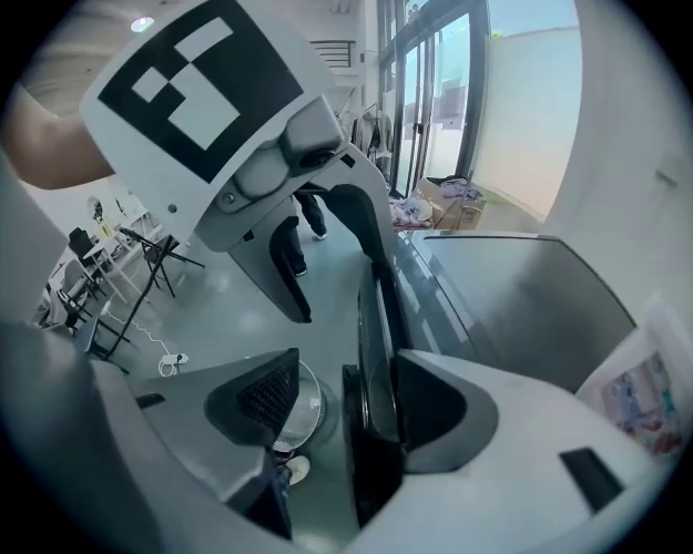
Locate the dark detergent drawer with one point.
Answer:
(367,437)

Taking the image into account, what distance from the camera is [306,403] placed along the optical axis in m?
0.731

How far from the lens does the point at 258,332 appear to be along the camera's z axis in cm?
101.7

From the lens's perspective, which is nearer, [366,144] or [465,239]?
[465,239]

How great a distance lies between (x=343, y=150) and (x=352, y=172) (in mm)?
15

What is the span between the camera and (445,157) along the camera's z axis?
4.475 ft

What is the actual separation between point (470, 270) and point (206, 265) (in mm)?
2105

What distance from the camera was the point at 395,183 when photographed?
2672 mm

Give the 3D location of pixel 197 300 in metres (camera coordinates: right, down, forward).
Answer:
(-1.289, 0.216, 1.180)

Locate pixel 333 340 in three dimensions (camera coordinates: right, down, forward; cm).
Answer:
(-8.2, 39.2, 99.4)

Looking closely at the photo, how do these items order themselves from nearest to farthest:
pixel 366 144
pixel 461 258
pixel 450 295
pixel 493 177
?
pixel 450 295
pixel 461 258
pixel 493 177
pixel 366 144

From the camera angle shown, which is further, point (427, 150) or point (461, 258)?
point (427, 150)

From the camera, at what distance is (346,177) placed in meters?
0.095

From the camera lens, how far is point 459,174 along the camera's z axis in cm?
120.3

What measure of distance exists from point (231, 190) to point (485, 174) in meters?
1.648

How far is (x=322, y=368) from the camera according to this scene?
0.876m

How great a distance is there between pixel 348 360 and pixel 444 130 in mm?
2234

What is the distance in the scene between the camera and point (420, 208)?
3.158 feet
